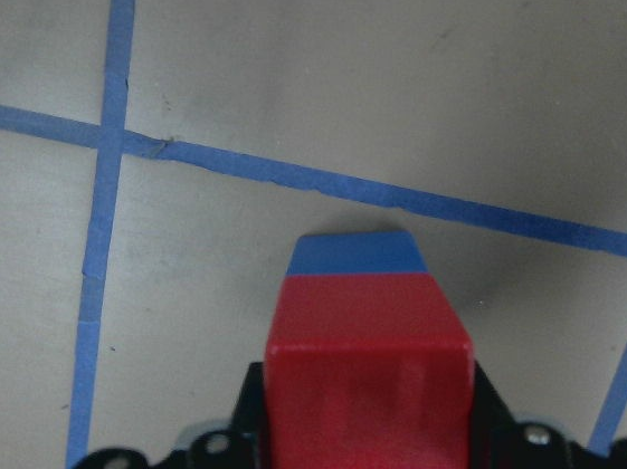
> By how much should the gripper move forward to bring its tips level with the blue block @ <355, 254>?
3.0 cm
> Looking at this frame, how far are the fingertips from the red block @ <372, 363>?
4.5 cm
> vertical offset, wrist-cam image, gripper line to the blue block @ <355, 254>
up by 3.7 cm
